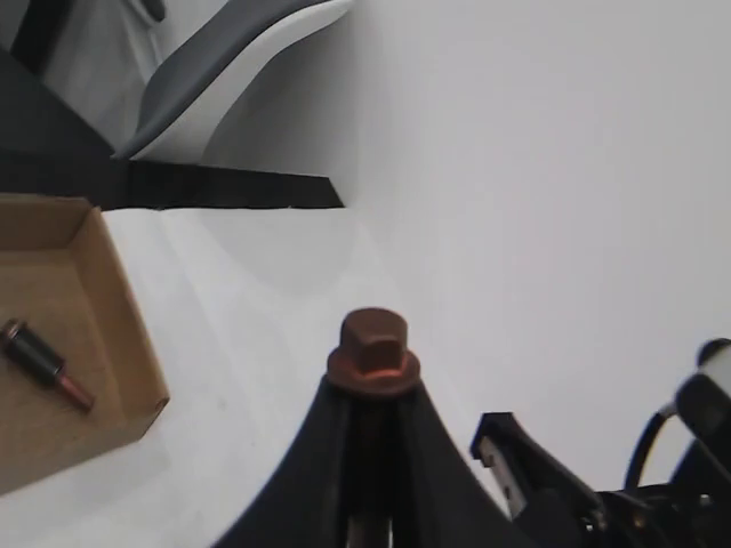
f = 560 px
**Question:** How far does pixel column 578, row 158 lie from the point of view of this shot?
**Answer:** approximately 51 centimetres

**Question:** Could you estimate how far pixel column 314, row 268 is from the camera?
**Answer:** approximately 63 centimetres

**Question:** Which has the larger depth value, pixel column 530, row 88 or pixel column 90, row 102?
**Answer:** pixel column 90, row 102

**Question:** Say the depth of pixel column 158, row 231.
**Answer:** approximately 51 centimetres

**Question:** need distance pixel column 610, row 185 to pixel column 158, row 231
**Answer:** approximately 40 centimetres

